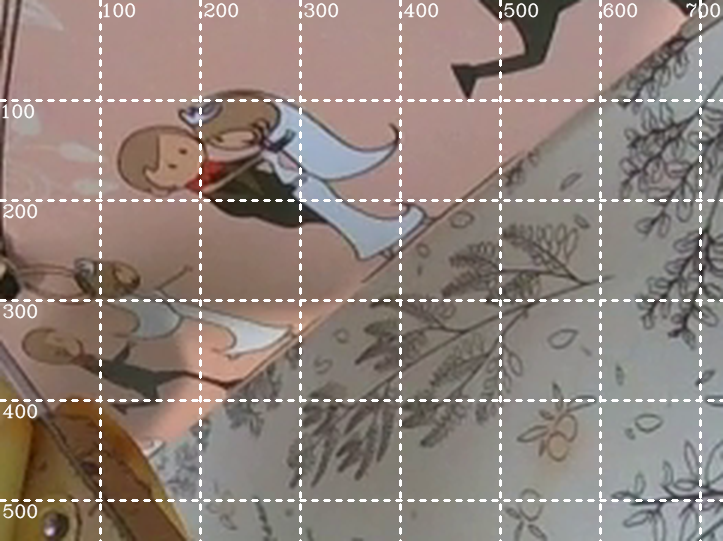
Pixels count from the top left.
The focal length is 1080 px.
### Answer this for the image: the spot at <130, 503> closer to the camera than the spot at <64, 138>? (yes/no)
Yes

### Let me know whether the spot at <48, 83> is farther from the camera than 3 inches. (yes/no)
Yes

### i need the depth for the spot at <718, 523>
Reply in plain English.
The picture puts the spot at <718, 523> at a depth of 6.4 inches.

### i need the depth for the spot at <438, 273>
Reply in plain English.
In camera coordinates, the spot at <438, 273> has a depth of 8.7 inches.

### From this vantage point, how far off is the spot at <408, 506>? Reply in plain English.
From the lens, the spot at <408, 506> is about 8.8 inches away.

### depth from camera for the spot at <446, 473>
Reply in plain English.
Along the camera's viewing axis, the spot at <446, 473> is 8.5 inches out.

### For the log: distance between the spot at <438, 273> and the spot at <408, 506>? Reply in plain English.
The distance from the spot at <438, 273> to the spot at <408, 506> is 1.9 inches.

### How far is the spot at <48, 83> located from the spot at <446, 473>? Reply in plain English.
A straight line from the spot at <48, 83> to the spot at <446, 473> would be 4.7 inches long.

